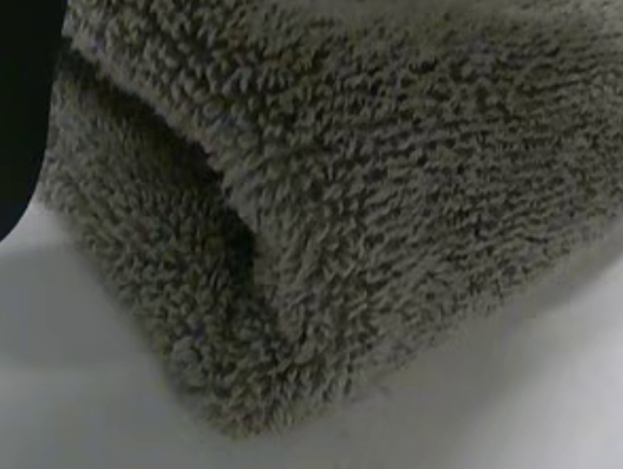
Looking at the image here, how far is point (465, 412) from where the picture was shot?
0.521 feet

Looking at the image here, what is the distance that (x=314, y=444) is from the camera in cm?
14.2

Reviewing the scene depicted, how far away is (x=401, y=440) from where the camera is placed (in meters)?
0.148

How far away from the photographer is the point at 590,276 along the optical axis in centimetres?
21.0

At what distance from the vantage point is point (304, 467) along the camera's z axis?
0.452ft

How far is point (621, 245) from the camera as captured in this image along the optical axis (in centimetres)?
22.8

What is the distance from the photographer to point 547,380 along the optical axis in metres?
0.174
